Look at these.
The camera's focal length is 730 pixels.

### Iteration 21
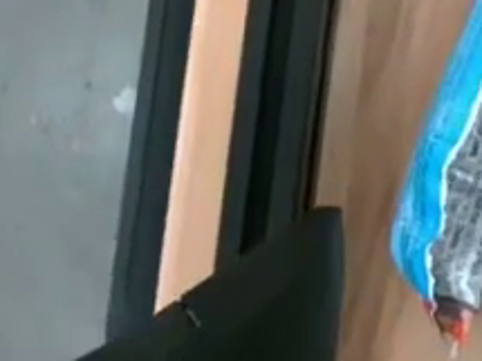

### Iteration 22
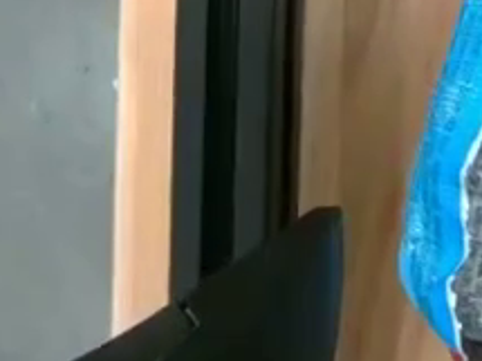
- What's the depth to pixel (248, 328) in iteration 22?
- about 72 mm
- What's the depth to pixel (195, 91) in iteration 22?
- about 145 mm

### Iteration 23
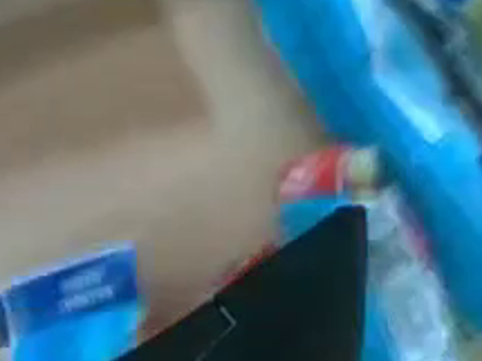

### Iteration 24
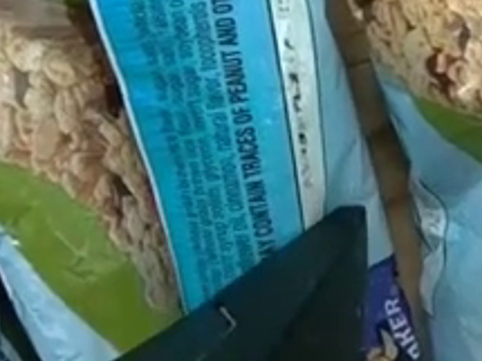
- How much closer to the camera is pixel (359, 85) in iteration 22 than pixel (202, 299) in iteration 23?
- 39 mm

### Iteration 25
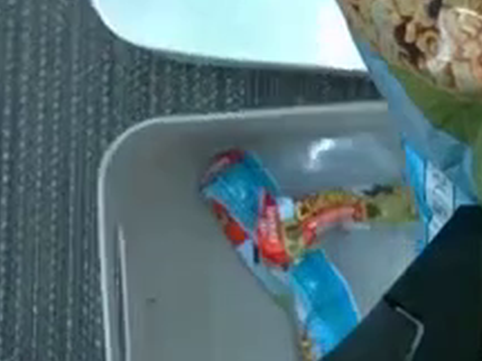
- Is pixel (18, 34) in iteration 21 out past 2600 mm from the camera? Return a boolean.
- false
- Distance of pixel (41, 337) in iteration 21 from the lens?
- about 1208 mm
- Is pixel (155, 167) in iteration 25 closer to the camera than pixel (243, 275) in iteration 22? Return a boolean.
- false
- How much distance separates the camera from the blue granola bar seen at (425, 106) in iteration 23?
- about 166 mm
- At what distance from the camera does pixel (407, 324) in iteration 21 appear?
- about 195 mm
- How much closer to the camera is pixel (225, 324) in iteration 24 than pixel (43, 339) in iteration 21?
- 1134 mm
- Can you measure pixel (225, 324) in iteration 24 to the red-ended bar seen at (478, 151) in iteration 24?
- about 43 mm
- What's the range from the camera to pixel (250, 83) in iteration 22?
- about 142 mm
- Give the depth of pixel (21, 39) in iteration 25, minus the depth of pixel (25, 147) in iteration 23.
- 192 mm
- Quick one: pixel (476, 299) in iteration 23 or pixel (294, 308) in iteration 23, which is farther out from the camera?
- pixel (476, 299) in iteration 23
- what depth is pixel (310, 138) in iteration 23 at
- about 186 mm
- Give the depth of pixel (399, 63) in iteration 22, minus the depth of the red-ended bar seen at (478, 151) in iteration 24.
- 51 mm
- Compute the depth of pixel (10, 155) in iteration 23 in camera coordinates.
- about 183 mm
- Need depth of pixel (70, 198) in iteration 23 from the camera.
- about 185 mm
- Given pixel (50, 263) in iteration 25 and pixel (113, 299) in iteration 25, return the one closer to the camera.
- pixel (113, 299) in iteration 25
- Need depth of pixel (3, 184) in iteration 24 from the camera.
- about 100 mm
